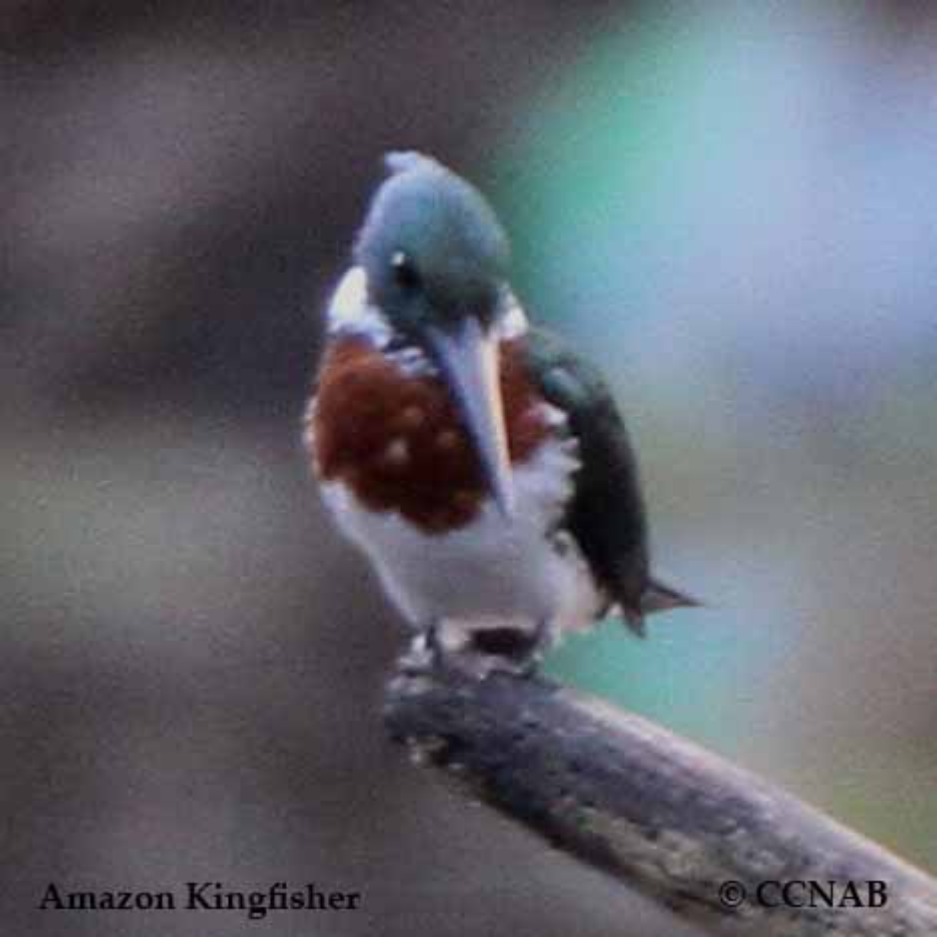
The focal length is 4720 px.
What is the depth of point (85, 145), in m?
1.618
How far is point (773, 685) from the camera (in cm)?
160.5
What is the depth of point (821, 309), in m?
1.610
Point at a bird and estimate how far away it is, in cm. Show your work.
Location: (473, 439)
Edge pixels: (385, 159), (553, 643)
Apparent span = √((553 - 385)² + (643 - 159)²) = 512 px
Real span ≈ 17.0 cm
Distance from the camera = focal length × real span / apparent span = 4720 × 17.0 / 512 = 156.7 cm
